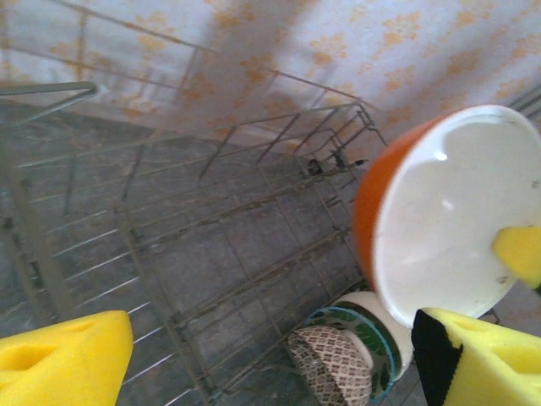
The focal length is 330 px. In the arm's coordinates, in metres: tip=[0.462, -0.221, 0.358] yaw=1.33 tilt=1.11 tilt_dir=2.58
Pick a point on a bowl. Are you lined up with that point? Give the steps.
Bowl: pixel (365, 304)
Going straight down, the gripper lands at: (100, 387)
Gap right in the picture ≈ 0.261 m
Gap up in the picture ≈ 0.092 m
Picture right, in the arm's axes = (cos(yaw), sin(yaw)) = (cos(1.33), sin(1.33)) = (0.238, 0.971)
Picture up, in the arm's axes = (-sin(yaw), cos(yaw)) = (-0.971, 0.238)
Move = gap right · picture right + gap up · picture up = 0.261 · (0.238, 0.971) + 0.092 · (-0.971, 0.238) = (-0.027, 0.275) m
New position = tip + move = (0.462, -0.221) + (-0.027, 0.275) = (0.435, 0.054) m
Length of the move = √((-0.027)² + 0.275²) = 0.276 m
Lined up (within 0.02 m)? 0.276 ≥ 0.02, so no
